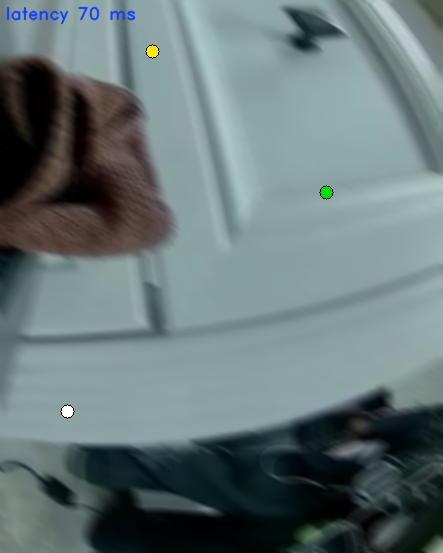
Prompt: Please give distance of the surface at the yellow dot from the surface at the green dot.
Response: 4.7 in

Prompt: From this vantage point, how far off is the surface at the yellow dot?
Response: 4.0 in

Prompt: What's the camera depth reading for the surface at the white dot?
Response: 3.9 in

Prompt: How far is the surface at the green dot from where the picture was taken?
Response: 4.7 in

